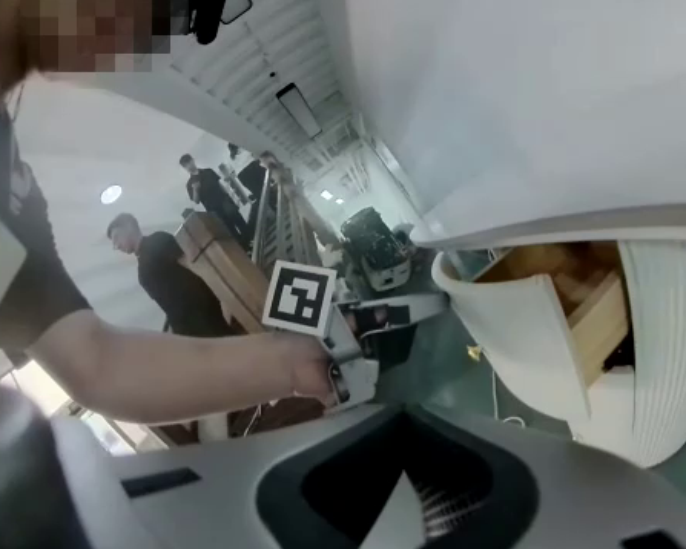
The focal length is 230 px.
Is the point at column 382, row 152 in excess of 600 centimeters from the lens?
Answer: No
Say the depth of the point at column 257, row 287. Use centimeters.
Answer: Roughly 97.1 centimeters from the viewpoint.
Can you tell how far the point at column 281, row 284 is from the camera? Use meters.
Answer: Depth: 0.228 meters.
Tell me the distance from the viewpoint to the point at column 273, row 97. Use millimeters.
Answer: Around 2271 millimeters.
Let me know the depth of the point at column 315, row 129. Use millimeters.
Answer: The point at column 315, row 129 sits about 2890 millimeters away.
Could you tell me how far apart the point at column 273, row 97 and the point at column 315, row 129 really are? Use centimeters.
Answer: Close to 74.3 centimeters.
